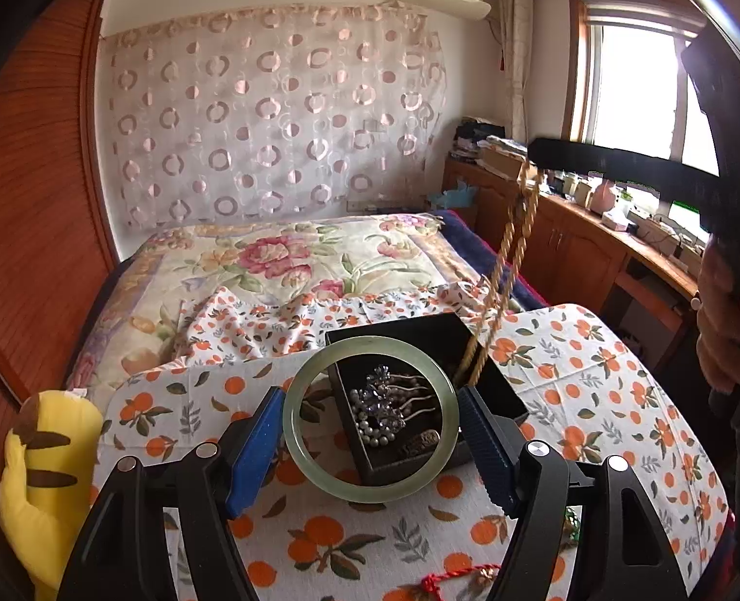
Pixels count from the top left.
[INFO] the spot at pixel (443, 406) depth (from camera): 0.112 m
[INFO] the spot at pixel (271, 268) camera depth: 0.958 m
[INFO] the spot at pixel (297, 545) z-depth: 0.149 m
